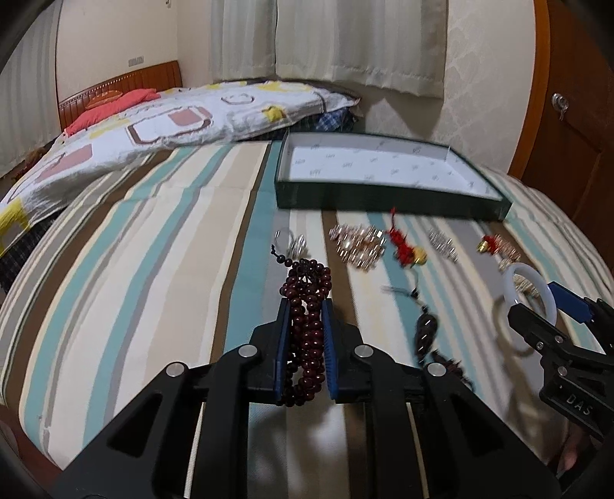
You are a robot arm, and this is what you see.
Looking at this photo, what's the depth of the spot at (482, 174)? (in cm)
approximately 30.0 cm
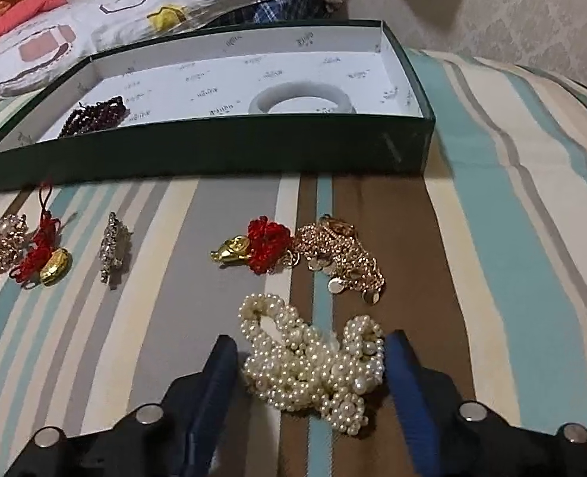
Looking at this photo, what's the depth of the spot at (272, 87)? (in cm)
approximately 24.9 cm
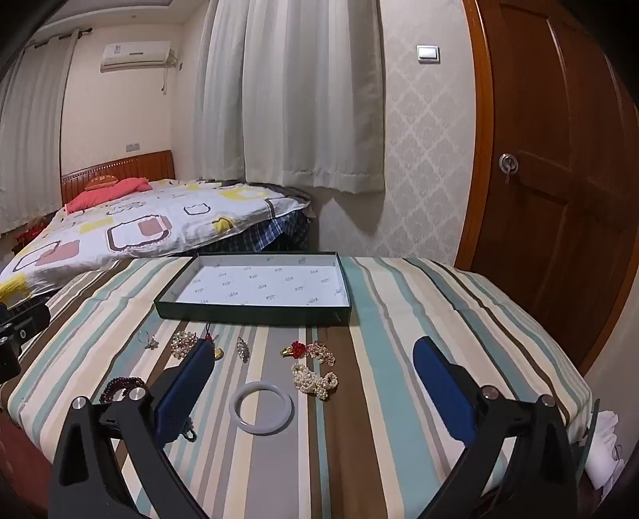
Looking at this photo, what's the depth of the spot at (239, 154)? (in cm)
approximately 133.0 cm
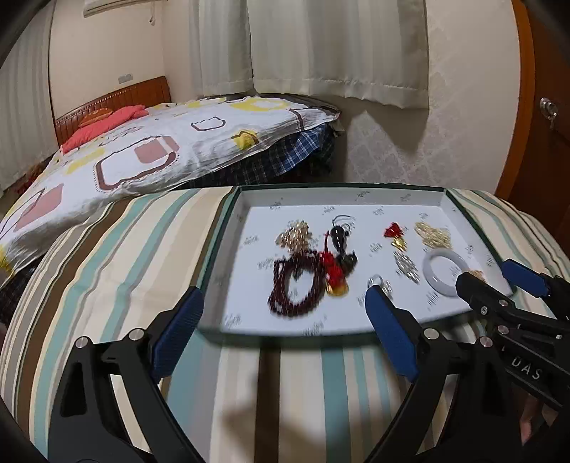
Looking at this photo, what's the depth of the spot at (466, 223)? (in cm)
approximately 23.1 cm
